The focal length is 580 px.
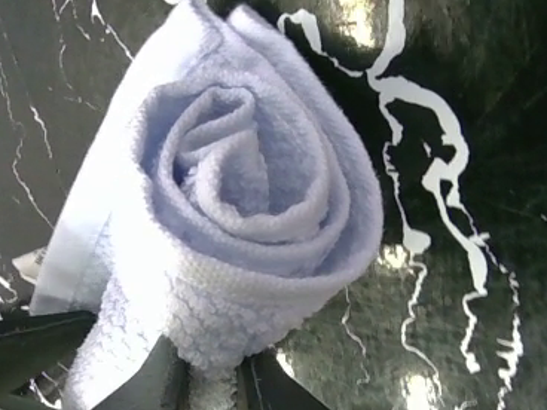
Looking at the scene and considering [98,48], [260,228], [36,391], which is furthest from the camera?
[36,391]

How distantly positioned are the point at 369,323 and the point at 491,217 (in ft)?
0.158

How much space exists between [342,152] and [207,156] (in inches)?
1.25

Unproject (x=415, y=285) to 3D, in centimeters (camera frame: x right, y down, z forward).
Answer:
(3.7, 2.2, 15.7)

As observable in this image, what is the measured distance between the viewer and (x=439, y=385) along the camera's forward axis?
0.544 feet

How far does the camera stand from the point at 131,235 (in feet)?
0.421

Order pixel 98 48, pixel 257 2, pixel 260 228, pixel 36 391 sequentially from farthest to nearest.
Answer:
1. pixel 36 391
2. pixel 98 48
3. pixel 257 2
4. pixel 260 228

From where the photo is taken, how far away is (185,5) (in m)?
0.150

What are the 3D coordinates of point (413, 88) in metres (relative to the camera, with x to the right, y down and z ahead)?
(0.031, -0.026, 0.136)

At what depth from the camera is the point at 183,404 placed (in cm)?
10.5

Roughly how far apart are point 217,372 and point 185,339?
0.037ft

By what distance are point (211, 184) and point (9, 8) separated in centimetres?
11.5

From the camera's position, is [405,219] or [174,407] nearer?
[174,407]

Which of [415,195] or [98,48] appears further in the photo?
[98,48]

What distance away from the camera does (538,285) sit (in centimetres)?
14.1

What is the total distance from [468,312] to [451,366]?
0.062ft

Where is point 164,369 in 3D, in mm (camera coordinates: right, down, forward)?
(-21, 31, 108)

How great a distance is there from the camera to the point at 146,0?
6.32 inches

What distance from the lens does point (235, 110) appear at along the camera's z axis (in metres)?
0.132

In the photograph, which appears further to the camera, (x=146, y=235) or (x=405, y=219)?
(x=405, y=219)

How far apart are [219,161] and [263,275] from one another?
0.026 metres

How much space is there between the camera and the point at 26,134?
20.8cm

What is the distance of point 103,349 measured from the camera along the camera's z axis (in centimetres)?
17.8
